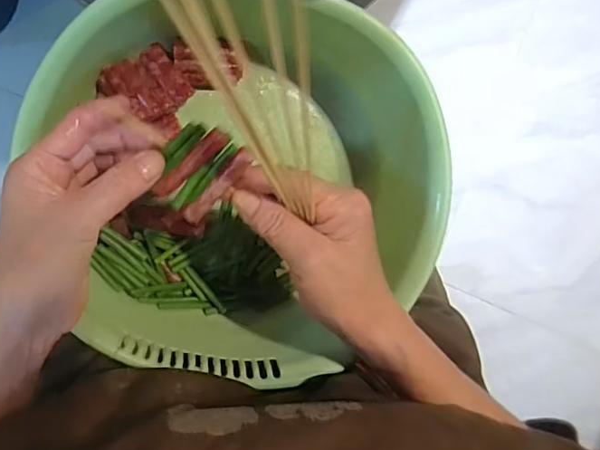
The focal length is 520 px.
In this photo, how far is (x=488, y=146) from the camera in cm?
110.2

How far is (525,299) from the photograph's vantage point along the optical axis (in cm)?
112.8

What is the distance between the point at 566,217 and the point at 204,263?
910mm

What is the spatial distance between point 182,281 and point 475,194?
0.80 metres

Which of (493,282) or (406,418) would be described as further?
(493,282)

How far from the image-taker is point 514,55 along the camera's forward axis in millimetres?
1106

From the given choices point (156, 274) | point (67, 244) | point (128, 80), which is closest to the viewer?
point (67, 244)

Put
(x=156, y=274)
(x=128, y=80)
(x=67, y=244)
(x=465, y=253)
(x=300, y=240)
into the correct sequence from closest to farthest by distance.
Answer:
(x=67, y=244) → (x=300, y=240) → (x=128, y=80) → (x=156, y=274) → (x=465, y=253)

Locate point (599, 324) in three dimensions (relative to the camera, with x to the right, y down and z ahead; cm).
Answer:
(55.1, 17.9, 115.6)

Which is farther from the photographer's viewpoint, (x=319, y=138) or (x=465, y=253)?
(x=465, y=253)

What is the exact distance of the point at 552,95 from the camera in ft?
3.71

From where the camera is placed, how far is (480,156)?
1100 millimetres

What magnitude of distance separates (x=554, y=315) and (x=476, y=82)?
46.9cm

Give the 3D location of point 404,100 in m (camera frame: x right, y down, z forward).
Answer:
(0.069, -0.088, 0.377)

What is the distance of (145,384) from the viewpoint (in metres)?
0.32

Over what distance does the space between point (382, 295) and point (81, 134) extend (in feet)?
0.64

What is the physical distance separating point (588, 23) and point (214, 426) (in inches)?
46.05

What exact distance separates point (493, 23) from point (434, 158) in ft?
2.70

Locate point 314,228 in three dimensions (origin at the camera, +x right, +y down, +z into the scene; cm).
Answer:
(0.6, 0.1, 31.5)

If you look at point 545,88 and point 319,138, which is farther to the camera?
point 545,88

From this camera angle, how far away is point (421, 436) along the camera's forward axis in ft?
0.87

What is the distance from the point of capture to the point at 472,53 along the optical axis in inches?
42.91

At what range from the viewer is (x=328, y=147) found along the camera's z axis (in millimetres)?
455
